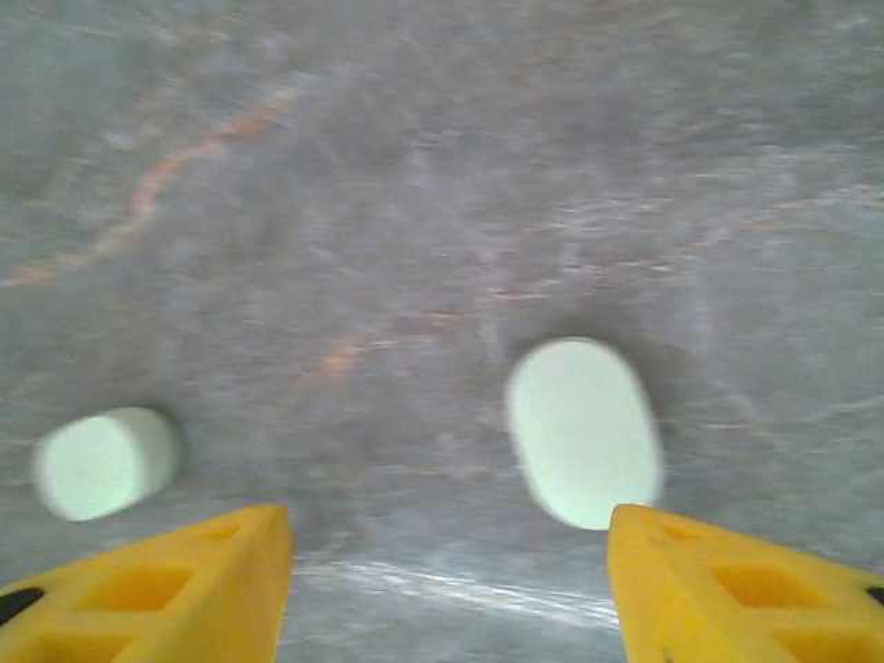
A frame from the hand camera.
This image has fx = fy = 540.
Query: From the wrist camera view, how far is the case at (583, 431) from the fingertips in cm?
Result: 8.0 cm
